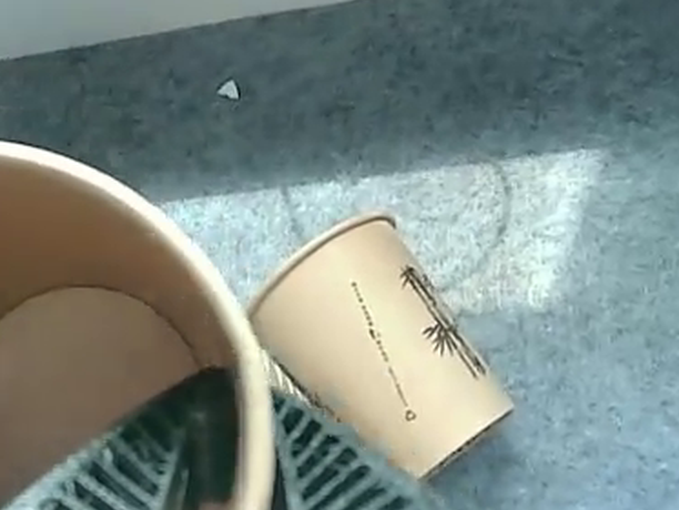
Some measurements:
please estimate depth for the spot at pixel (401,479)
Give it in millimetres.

Around 103 mm.

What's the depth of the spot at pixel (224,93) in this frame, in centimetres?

Somewhere near 41.7 cm.

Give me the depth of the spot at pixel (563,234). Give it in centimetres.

Roughly 35.5 cm.

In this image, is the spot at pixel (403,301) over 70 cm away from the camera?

No

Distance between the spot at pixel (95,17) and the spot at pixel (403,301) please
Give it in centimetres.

Around 25.6 cm.

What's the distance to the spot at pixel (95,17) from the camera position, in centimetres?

It's 43.5 cm away.

